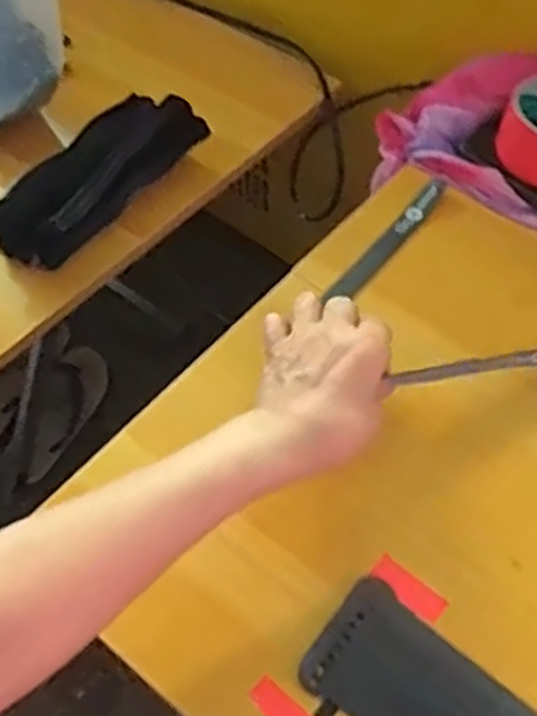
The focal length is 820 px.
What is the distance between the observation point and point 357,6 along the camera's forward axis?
98.1 cm

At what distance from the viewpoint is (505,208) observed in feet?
2.24

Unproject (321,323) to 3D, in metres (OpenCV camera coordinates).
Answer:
(0.034, -0.022, 0.517)

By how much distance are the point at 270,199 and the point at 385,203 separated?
629mm

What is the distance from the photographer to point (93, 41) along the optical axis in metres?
0.91

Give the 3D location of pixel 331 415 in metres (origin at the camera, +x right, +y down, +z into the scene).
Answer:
(0.037, 0.033, 0.474)

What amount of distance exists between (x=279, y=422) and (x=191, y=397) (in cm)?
14.1

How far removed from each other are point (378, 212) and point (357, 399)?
26.0 cm

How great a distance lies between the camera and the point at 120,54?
0.90 meters

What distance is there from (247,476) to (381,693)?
0.481 ft

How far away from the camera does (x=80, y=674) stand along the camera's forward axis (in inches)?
40.00

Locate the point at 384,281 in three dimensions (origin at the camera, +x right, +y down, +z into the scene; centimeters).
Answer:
(9.2, -6.0, 64.9)

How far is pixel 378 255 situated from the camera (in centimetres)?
66.8

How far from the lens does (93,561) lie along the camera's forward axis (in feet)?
1.34

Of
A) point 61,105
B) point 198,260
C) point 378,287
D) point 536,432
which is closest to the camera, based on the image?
point 536,432

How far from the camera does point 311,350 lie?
0.50 meters

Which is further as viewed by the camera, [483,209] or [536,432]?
[483,209]

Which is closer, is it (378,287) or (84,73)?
(378,287)

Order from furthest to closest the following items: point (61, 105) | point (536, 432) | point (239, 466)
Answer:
1. point (61, 105)
2. point (536, 432)
3. point (239, 466)

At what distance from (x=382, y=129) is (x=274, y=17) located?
0.33 m

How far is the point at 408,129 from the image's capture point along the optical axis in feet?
2.49

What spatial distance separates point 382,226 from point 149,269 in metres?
0.68

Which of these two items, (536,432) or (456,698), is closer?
(456,698)
